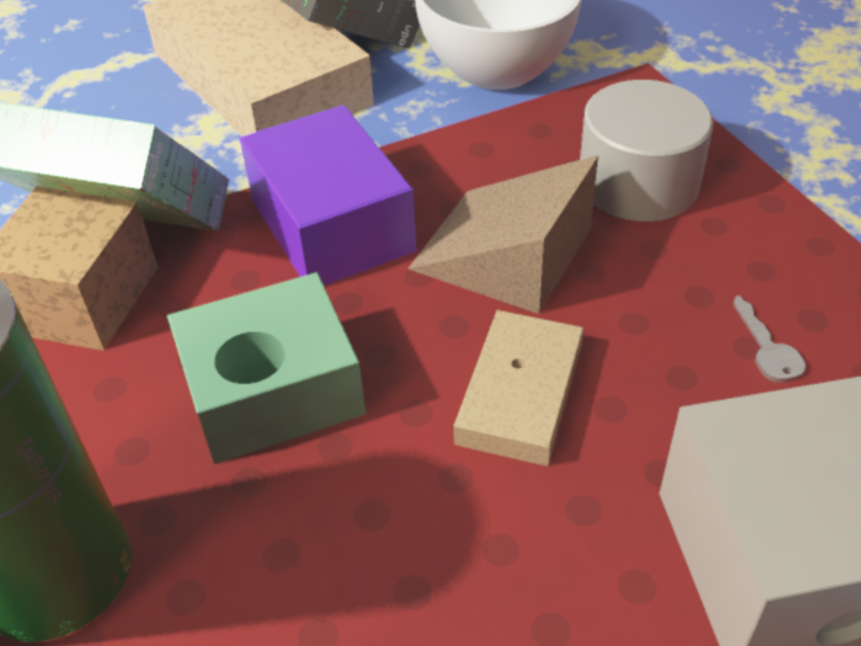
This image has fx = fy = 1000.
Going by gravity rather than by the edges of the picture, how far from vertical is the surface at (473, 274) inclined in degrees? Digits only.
0
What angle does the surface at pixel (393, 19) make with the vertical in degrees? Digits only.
0
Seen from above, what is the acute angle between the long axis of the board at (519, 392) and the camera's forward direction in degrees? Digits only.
20
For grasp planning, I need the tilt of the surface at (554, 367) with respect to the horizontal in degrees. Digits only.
0
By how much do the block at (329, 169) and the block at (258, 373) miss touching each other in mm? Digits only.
23
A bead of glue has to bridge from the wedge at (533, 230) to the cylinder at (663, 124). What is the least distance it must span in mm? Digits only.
14
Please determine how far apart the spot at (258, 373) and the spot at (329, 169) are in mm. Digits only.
102
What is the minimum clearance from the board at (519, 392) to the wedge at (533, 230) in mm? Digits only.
14
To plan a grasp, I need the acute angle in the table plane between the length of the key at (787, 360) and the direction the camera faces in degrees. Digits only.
12
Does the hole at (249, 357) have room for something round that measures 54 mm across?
no
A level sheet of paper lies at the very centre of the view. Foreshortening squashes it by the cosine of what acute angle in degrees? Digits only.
43
